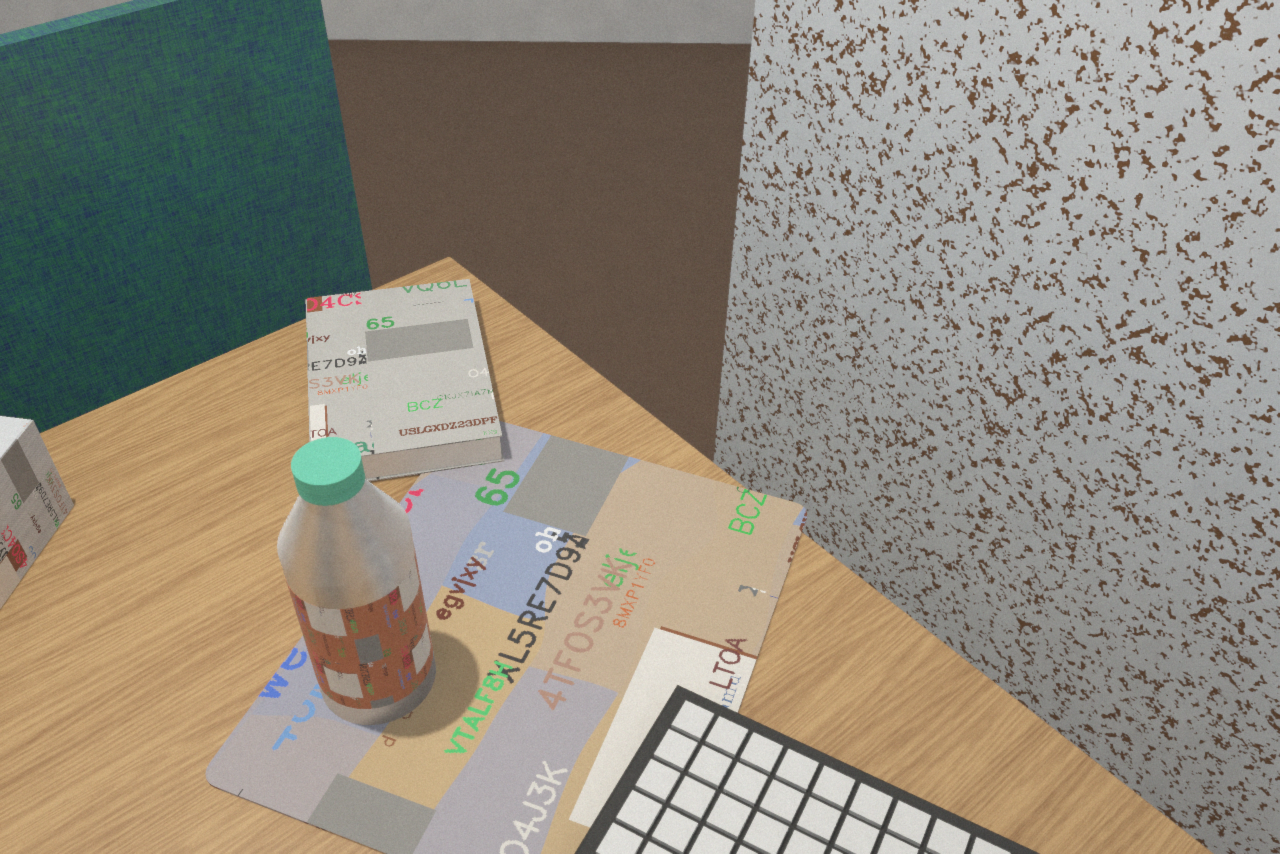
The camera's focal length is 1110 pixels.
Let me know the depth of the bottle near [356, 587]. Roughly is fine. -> 50 centimetres
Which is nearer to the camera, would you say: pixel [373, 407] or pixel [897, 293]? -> Pixel [373, 407]
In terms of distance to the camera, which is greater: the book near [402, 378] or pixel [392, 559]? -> The book near [402, 378]
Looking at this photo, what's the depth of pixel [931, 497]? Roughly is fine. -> 110 centimetres
